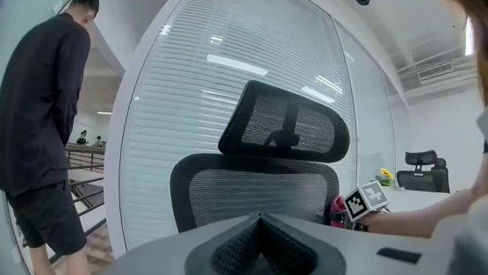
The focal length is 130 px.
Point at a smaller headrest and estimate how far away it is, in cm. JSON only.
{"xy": [274, 123], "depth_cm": 28.3}
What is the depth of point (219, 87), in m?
0.424
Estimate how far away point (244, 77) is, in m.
0.467
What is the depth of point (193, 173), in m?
0.275
